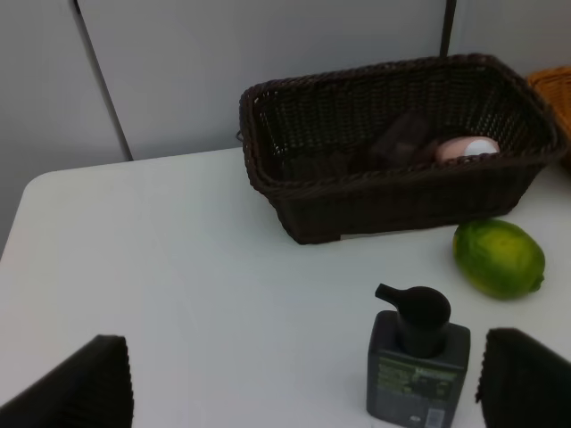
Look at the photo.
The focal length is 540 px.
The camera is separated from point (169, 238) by 56.8 cm.
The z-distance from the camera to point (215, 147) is 69.7 cm.
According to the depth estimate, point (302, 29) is 60.5 cm from the camera.
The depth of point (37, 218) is 60.0 cm.
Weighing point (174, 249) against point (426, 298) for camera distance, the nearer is point (426, 298).
